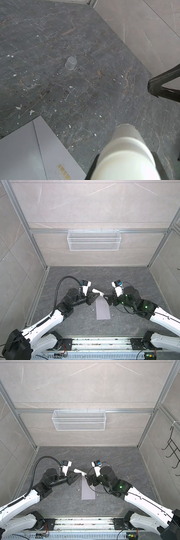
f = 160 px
How far does the surface at [107, 35] lie from the point of view of this shot? Use m. Answer: 0.674
Give the depth of the surface at [27, 74] relative to the camera. Use m. Answer: 0.407
How far apart, point to point, are the surface at [103, 51] and the surface at [27, 74]? Use m. Answer: 0.287
Please report the distance between the lens and the surface at [50, 155]. Use m. Answer: 0.326
How much distance lies between the surface at [107, 35] and the surface at [153, 42], point to point? Use m. Answer: 0.212
How much is the distance from the surface at [44, 117] to the surface at [50, 155]? Use m. Answer: 0.074
